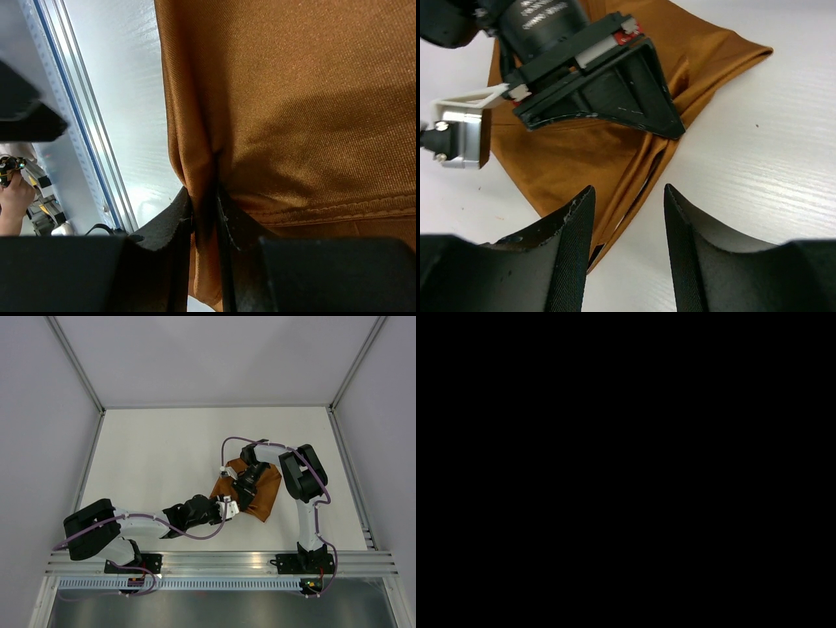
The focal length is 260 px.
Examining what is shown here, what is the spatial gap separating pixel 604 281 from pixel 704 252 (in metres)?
0.178

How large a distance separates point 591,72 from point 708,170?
0.123 m

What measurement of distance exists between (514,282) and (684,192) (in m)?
0.179

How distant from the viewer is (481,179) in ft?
0.958

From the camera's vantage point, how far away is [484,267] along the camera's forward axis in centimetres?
4.5

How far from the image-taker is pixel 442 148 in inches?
6.30

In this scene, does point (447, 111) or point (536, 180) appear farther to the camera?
point (536, 180)

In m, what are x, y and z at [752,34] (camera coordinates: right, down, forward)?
(0.115, -0.112, 0.238)

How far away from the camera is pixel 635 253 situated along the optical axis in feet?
0.713

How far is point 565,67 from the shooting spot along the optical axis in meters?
0.166

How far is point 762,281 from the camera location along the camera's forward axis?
43 millimetres

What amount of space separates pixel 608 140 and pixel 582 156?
0.099 ft

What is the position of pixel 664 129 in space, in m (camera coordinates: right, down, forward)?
(0.029, -0.021, 0.206)

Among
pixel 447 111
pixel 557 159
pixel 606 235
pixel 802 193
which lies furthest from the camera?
pixel 557 159

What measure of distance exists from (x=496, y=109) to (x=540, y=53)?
17.6 centimetres

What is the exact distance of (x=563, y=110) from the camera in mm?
172

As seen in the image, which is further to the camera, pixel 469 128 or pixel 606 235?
pixel 606 235

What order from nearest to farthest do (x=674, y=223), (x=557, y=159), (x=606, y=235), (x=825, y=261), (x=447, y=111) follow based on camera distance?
1. (x=825, y=261)
2. (x=674, y=223)
3. (x=447, y=111)
4. (x=606, y=235)
5. (x=557, y=159)

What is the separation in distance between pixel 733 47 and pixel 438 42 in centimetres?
24.5

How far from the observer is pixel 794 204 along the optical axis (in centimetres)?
19.1

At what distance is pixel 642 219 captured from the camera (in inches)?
8.80

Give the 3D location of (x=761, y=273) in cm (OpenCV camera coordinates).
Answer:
(2.3, 2.0, 4.3)
